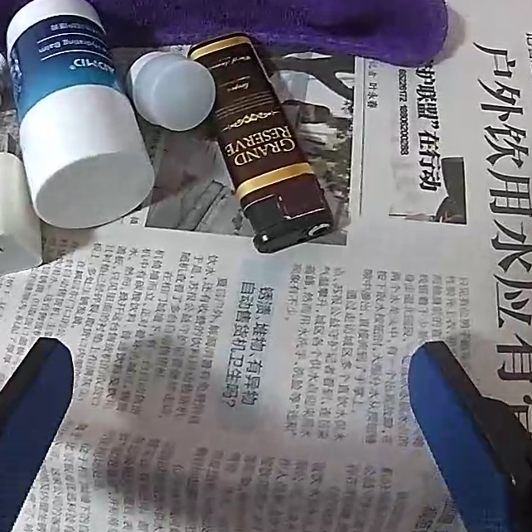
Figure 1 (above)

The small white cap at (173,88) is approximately 2.9 centimeters in width.
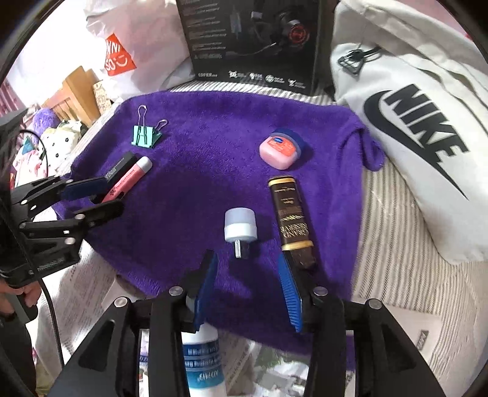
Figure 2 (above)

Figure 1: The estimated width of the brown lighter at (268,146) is 2.2 centimeters.
